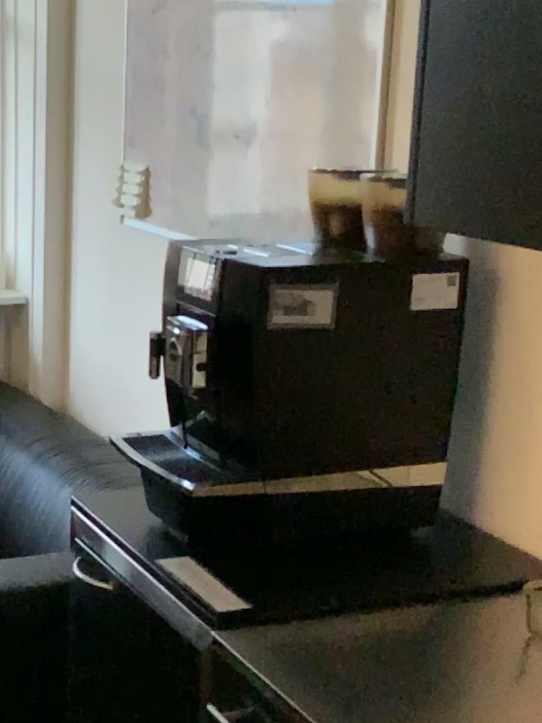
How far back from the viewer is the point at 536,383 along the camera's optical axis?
2.14m

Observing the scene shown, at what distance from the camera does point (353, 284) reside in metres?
2.08

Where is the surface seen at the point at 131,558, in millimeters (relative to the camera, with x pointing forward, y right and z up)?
(2197, -223, -317)

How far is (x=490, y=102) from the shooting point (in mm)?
1654

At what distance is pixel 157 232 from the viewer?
343 centimetres

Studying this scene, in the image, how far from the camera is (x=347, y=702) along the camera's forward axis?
64.8 inches

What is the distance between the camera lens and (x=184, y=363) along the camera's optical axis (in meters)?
2.13

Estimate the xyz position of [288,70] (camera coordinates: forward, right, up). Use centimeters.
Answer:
(272, 3, 57)

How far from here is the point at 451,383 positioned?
7.36 feet

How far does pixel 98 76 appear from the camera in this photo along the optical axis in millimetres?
3740

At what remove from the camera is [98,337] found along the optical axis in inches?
152
